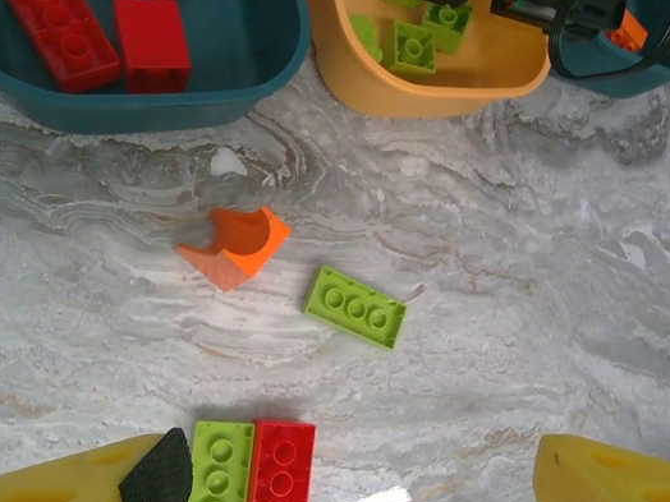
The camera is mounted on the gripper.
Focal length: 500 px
the spot at pixel (599,399) observed depth = 39.2 cm.
measured depth of the red brick at (279,482) = 26.4 cm.
depth at the green brick at (356,307) = 31.5 cm.
the spot at pixel (330,486) distance from lens = 29.5 cm.
farther of the spot at pixel (578,147) and the spot at pixel (244,234) = The spot at pixel (578,147).
camera depth of the spot at pixel (124,201) = 28.1 cm.
Euclidean distance the red brick at (279,482) to the green brick at (356,307) = 11.1 cm.
